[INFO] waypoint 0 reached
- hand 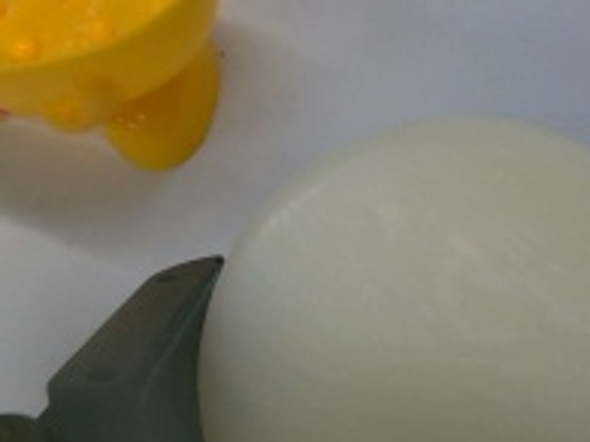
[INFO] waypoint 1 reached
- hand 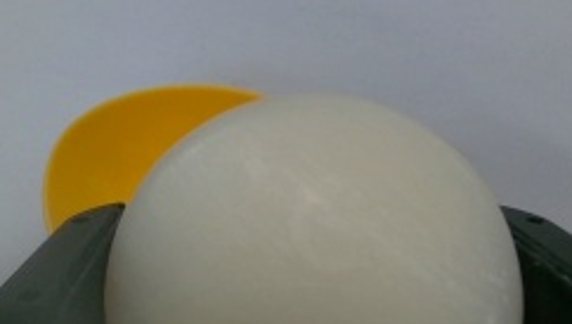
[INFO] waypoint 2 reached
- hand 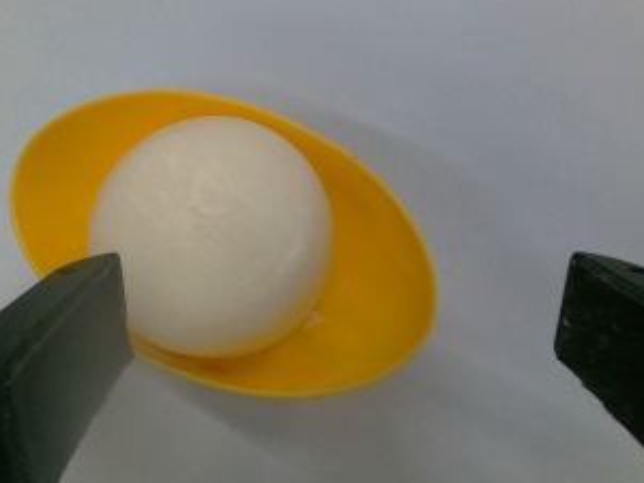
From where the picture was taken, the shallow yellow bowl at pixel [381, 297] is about 136 millimeters away.
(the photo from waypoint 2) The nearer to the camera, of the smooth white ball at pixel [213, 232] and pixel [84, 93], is the smooth white ball at pixel [213, 232].
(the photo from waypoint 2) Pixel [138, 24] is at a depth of 217 millimeters.
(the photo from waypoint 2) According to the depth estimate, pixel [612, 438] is 156 millimeters from the camera.
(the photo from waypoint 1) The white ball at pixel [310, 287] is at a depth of 64 millimeters.
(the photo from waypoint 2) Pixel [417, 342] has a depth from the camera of 116 millimeters.
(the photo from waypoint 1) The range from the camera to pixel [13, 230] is 193 millimeters.
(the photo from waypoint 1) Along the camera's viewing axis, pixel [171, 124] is 152 millimeters out.
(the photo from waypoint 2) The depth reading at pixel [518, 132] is 189 millimeters.
